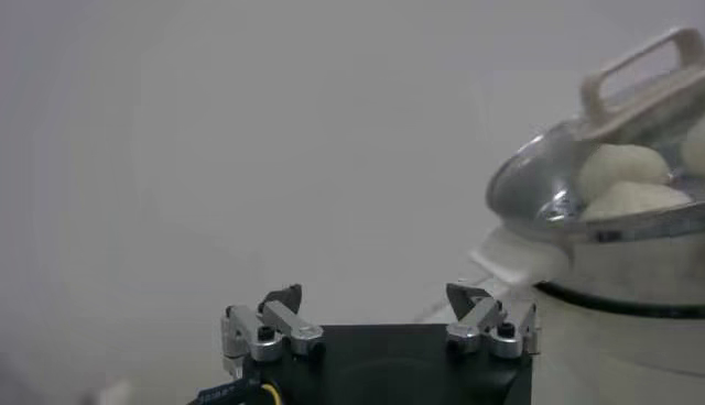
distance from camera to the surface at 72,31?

Approximately 0.54 metres.

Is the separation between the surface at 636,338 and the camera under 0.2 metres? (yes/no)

No.

